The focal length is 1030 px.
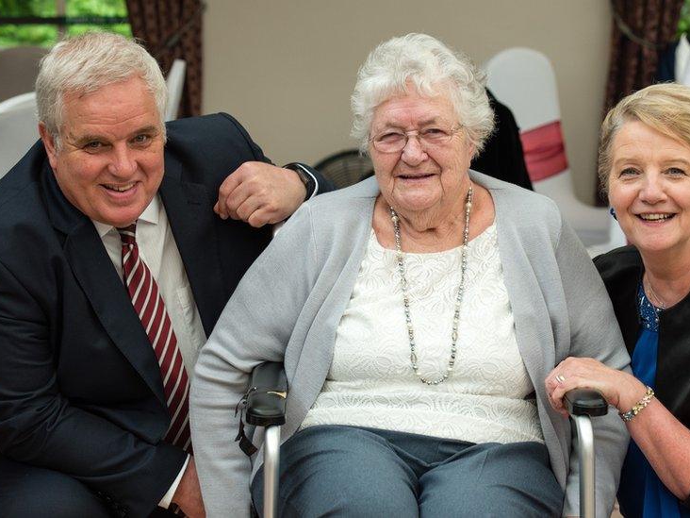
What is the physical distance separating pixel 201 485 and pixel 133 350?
0.90 feet

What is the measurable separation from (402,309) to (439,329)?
0.08m

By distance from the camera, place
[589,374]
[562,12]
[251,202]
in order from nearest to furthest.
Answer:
[589,374] < [251,202] < [562,12]

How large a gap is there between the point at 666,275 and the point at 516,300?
269 mm

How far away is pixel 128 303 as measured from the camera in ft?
6.21

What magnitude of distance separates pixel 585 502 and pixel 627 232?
1.55 ft

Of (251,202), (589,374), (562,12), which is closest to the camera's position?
(589,374)

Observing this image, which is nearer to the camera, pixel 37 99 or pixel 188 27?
pixel 37 99

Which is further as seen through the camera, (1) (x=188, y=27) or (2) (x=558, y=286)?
(1) (x=188, y=27)

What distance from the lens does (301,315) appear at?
6.27 ft

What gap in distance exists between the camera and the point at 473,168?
122 inches

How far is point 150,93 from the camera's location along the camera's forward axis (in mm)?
1836

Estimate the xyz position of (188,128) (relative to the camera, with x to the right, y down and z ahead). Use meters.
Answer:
(-0.32, -0.27, 2.13)

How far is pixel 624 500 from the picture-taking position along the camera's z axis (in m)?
1.97

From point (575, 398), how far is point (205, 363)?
2.24ft

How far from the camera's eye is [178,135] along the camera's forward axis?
2.09 meters

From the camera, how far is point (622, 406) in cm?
168

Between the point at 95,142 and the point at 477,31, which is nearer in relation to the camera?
the point at 95,142

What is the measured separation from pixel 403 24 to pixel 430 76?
4.15 meters

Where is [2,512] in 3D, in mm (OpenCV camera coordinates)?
(-588, 435, 1802)

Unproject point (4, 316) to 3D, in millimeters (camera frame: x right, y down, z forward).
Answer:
(-579, 98, 1785)

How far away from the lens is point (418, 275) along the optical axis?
192 cm

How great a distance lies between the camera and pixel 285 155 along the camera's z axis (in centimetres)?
608
